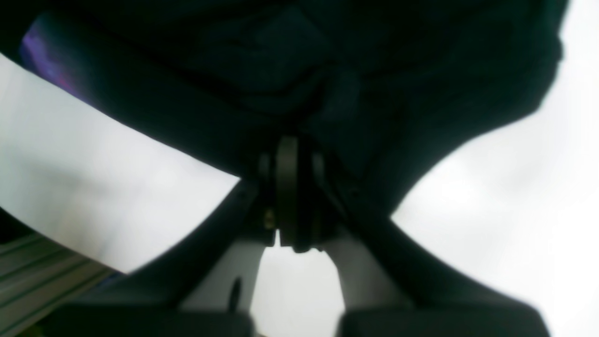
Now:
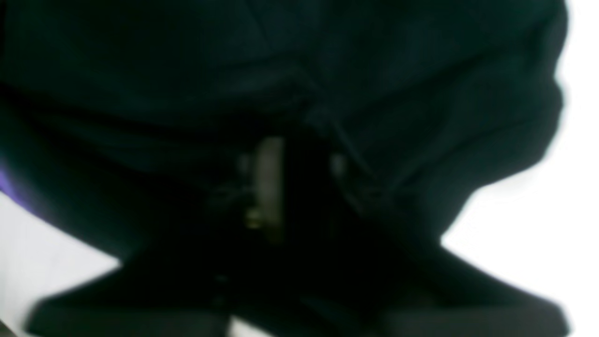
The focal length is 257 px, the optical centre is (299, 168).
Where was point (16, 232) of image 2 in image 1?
[107, 134]
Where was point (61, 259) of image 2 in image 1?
[148, 159]
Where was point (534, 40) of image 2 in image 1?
out of view
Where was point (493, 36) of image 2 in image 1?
out of view
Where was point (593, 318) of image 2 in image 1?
out of view
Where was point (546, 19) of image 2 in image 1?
out of view
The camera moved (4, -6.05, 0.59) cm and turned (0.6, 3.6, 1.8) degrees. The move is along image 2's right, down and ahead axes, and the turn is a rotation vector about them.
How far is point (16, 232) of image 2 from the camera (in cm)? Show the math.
In image 1: (107, 134)
Lens distortion: too large to triangulate
Depth by eye ≈ 16.7 cm
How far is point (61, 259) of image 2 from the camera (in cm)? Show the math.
In image 1: (148, 159)
Lens distortion: small
Without the rotation = (148, 159) rotated by (-0.6, -3.6, -1.8) degrees = (125, 167)
Parallax in y = 167 - 259 = -92 px
Pixels from centre = 167 - 168 = -1 px
Depth = (focal length · move down - pixels from centre · move ahead) / parallax = (257 · (-6.05) - (-1) · 0.59) / (-92) = (-1554.85 - (-0.59)) / (-92) = -1554.26 / (-92) = 16.9 cm
